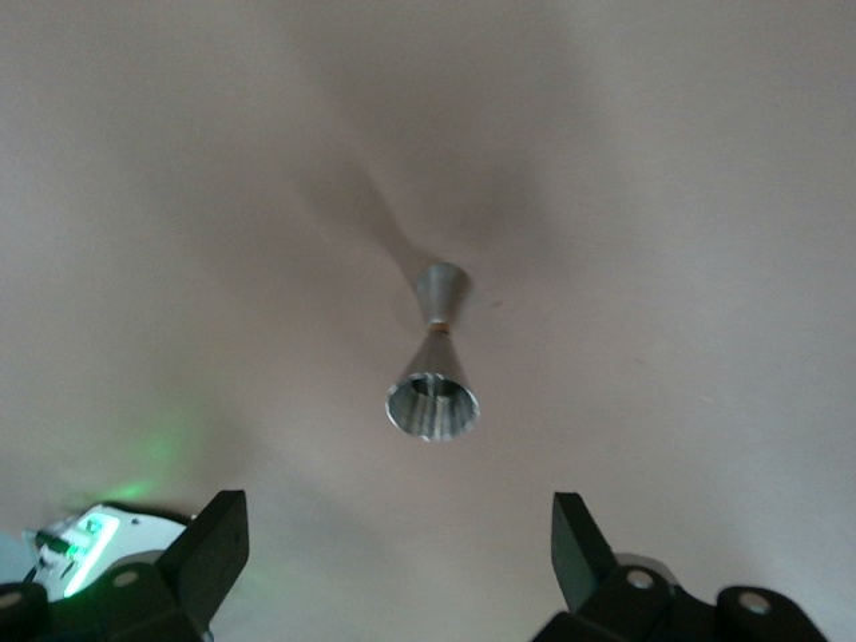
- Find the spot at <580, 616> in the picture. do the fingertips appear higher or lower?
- higher
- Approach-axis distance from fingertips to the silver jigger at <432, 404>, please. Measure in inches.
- approx. 4.7 in
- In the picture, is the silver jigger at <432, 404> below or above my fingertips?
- above
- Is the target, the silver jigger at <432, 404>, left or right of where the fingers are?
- right
